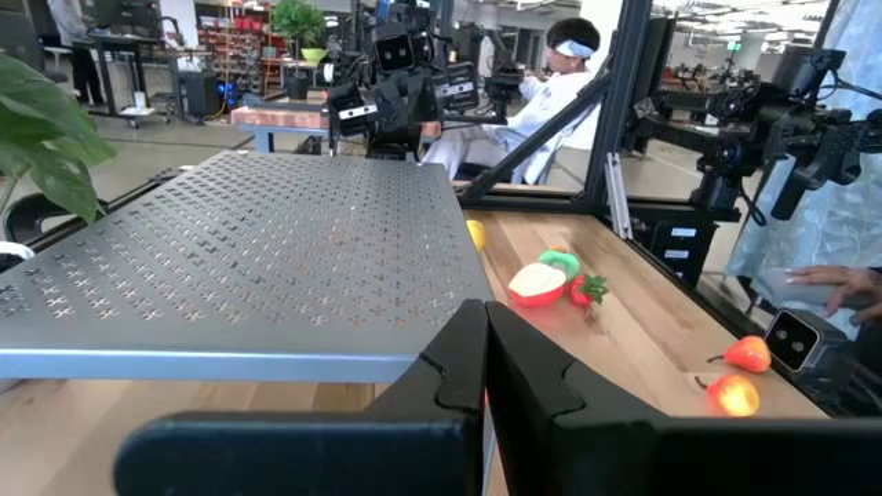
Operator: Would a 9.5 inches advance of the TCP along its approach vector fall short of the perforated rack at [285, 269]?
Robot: No.
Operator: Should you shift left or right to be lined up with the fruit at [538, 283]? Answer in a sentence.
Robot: For the fruit at [538, 283], it's right.
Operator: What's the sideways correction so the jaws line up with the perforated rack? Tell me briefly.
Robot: Approximately 3.6 inches left.
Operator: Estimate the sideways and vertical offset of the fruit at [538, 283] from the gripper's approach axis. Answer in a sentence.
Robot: Go 3.7 inches right and 5.7 inches down.
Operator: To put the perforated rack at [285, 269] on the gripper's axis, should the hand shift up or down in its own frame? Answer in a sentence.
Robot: Move down.
